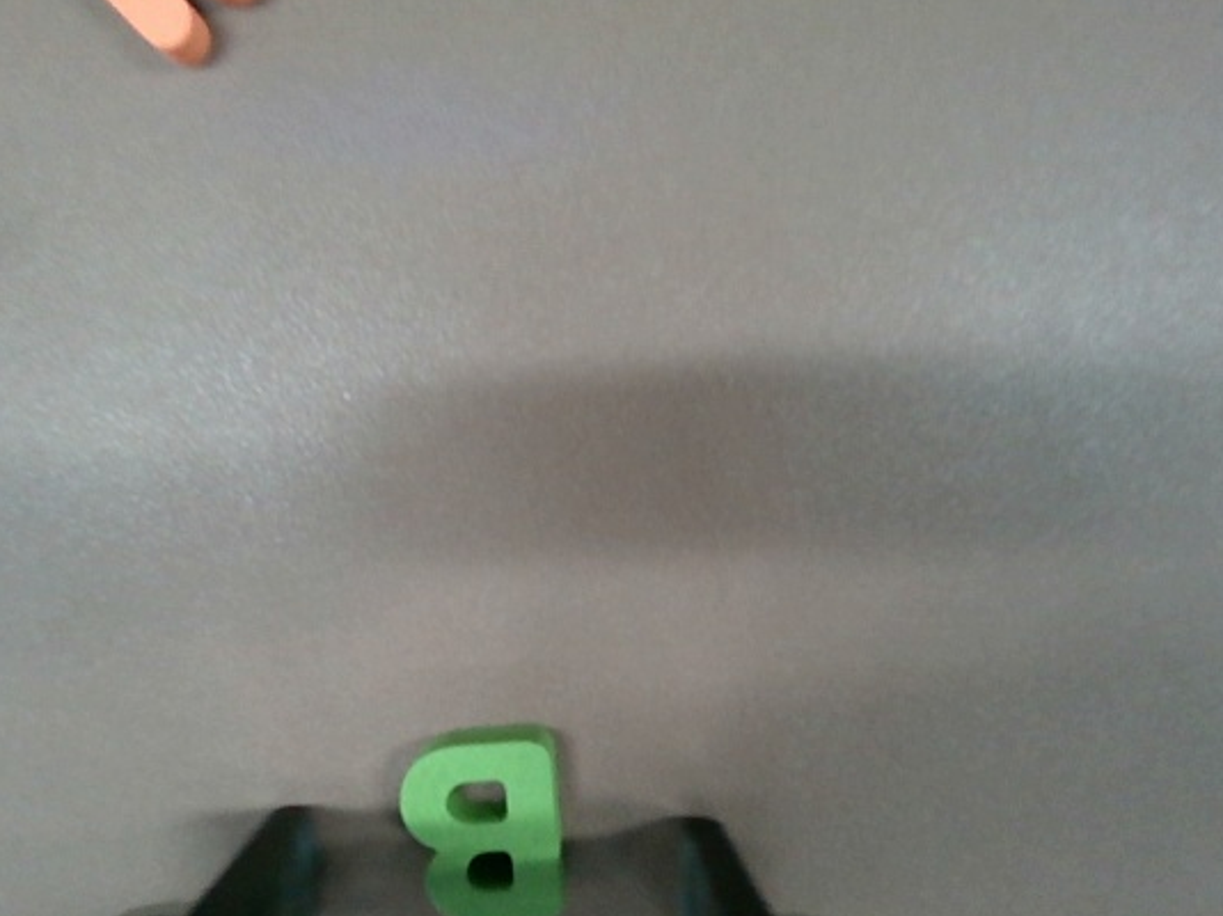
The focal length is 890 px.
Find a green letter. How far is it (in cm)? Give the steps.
Position in the image: (495, 873)
Opposite edges: (412, 832), (560, 823)
Size in pixels = sqrt((560 - 412)^2 + (832 - 823)^2) = 148 px
Real size: about 2.4 cm
Distance from the camera = focal length * real size / size in pixels = 890 * 2.4 / 148 = 14.4 cm
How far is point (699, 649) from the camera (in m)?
0.145
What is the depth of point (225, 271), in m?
0.139
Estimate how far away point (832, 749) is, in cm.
14.7
